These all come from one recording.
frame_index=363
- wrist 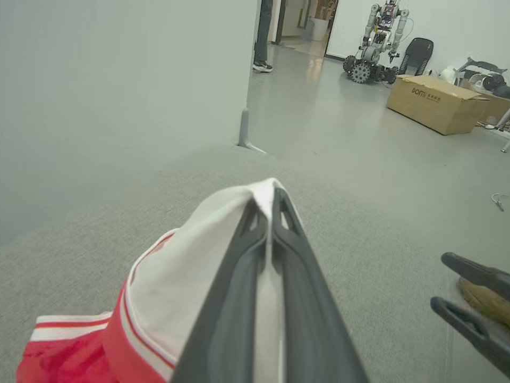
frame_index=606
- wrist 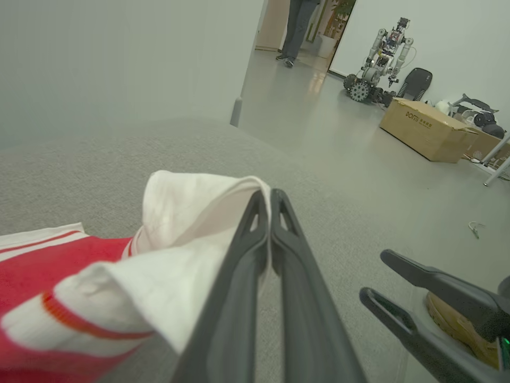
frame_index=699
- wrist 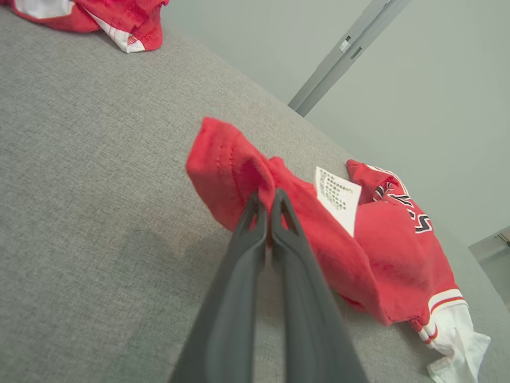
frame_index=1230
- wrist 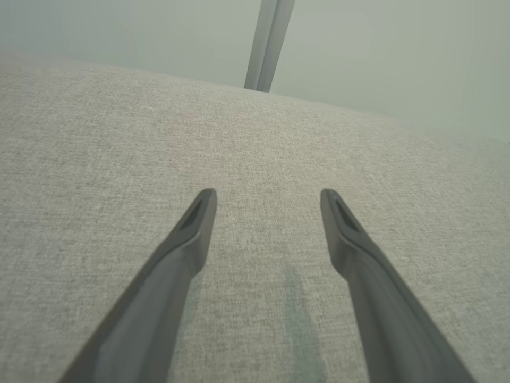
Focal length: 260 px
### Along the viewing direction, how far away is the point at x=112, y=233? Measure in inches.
4.8

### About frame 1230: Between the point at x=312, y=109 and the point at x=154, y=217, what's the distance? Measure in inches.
9.3

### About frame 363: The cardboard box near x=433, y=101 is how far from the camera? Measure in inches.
77.0

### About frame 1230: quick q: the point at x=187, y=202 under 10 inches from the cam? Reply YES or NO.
YES

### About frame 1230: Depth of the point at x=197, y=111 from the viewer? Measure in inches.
8.9

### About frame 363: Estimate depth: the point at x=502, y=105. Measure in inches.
90.7

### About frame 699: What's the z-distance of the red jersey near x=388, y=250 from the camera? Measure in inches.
7.1

